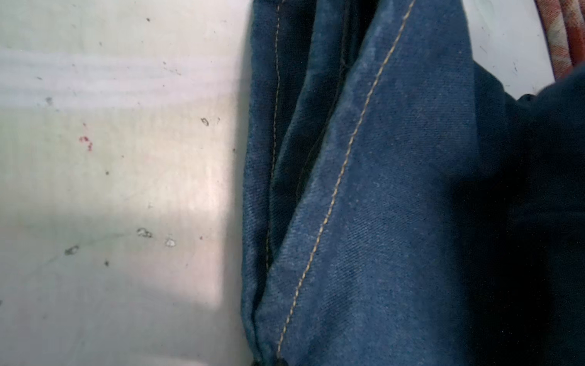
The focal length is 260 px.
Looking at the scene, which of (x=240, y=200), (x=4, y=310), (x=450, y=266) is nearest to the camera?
(x=4, y=310)

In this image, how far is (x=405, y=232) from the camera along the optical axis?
11.5 centimetres

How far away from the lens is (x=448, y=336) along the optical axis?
0.119 m

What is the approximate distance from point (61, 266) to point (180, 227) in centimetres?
3.7

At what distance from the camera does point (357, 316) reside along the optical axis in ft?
0.329

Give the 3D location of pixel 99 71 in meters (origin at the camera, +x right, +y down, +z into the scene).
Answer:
(-0.069, -0.037, 0.092)

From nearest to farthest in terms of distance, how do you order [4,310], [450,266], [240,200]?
1. [4,310]
2. [240,200]
3. [450,266]

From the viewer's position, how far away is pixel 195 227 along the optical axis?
3.68 inches

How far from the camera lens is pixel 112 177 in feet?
0.277

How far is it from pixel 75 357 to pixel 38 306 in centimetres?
1.8

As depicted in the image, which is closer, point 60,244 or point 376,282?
point 60,244

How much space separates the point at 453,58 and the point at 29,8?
0.155 metres

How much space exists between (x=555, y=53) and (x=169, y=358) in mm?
464

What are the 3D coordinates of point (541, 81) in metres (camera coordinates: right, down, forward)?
(0.257, -0.095, 0.316)

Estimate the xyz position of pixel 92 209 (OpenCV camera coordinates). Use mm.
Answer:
(-66, 8, 79)

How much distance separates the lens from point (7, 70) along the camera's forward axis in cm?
7.8

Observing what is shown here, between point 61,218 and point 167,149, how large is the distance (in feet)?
0.129

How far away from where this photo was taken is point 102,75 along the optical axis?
9.2cm

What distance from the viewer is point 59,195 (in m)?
0.075

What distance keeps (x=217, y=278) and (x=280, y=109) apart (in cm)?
7.3

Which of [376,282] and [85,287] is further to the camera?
[376,282]

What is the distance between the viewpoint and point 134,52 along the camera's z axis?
100 mm

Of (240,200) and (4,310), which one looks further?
(240,200)
